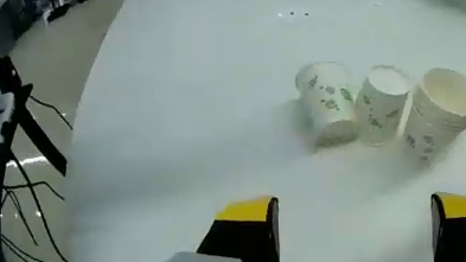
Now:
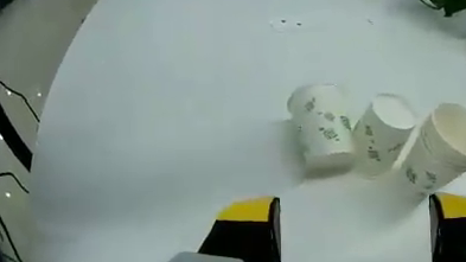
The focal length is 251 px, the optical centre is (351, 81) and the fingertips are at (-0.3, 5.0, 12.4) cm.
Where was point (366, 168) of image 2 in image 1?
[369, 136]
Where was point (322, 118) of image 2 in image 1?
[323, 92]
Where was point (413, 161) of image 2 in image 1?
[411, 127]
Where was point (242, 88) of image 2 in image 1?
[255, 75]
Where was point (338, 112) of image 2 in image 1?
[338, 85]
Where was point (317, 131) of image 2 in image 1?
[319, 103]
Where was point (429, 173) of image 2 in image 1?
[427, 136]
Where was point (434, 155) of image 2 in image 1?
[428, 118]
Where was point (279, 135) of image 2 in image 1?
[289, 113]
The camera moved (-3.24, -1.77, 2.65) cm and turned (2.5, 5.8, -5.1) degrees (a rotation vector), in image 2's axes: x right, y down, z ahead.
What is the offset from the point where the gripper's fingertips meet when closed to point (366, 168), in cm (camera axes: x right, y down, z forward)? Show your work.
Same point in image 1: (369, 136)
Lens distortion: small
With the camera's turn undone = (369, 136) rotated by (-2.5, -5.8, 5.1) degrees = (338, 148)
Disparity in x = 338 - 366 = -28 px
Pixels from centre = 338 - 351 = -13 px
Depth = (focal length · move right - pixels from centre · move ahead) / disparity = (251 · (-3.24) - (-13) · 2.65) / (-28) = (-813.24 - (-34.45)) / (-28) = -778.79 / (-28) = 27.8 cm
Right of the camera ≈ 1.8 cm
Down from the camera ≈ 10.1 cm
From the fingertips = (right, down, depth) - fingertips = (1.8, 10.1, 27.8) - (-0.3, 5.0, 12.4) = (2.1, 5.1, 15.4) cm
Is that point where the fingertips would close? no
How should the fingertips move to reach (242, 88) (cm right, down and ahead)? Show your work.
Same point in image 1: (255, 75)
Lens distortion: too large to triangulate
Depth ≈ 33.5 cm
Right of the camera ≈ -15.6 cm
Down from the camera ≈ 1.0 cm
From the fingertips = (right, down, depth) - fingertips = (-15.6, 1.0, 33.5) - (-0.3, 5.0, 12.4) = (-15.3, -4.0, 21.1) cm
Is that point where the fingertips would close? no
